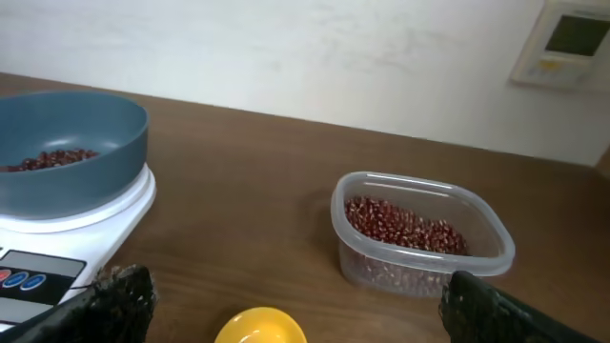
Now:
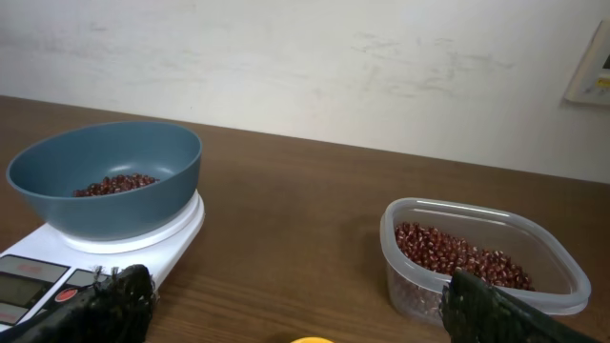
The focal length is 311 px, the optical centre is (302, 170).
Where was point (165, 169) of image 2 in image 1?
[110, 143]
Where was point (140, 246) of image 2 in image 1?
[84, 223]
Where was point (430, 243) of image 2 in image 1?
[379, 215]
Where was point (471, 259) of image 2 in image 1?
[417, 229]
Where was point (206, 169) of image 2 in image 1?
[158, 143]
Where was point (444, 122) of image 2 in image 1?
[400, 98]
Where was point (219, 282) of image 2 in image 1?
[171, 258]
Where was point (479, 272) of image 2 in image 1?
[424, 241]
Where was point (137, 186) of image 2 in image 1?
[80, 161]
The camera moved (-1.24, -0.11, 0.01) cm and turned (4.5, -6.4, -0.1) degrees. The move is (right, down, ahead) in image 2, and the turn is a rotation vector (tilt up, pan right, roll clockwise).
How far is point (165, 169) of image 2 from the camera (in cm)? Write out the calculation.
Same point in image 1: (110, 143)
Lens distortion: small
Without the rotation = (110, 143) rotated by (-4.5, 6.4, 0.1) degrees = (156, 168)
Parallax in x = 156 - 165 = -9 px, too small to triangulate
Depth ≈ 38.7 cm
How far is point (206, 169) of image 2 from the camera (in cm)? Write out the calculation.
Same point in image 1: (158, 143)
Lens distortion: small
Without the rotation = (158, 143) rotated by (-4.5, 6.4, 0.1) degrees = (199, 168)
Parallax in x = 199 - 206 = -7 px, too small to triangulate
Depth ≈ 50.0 cm
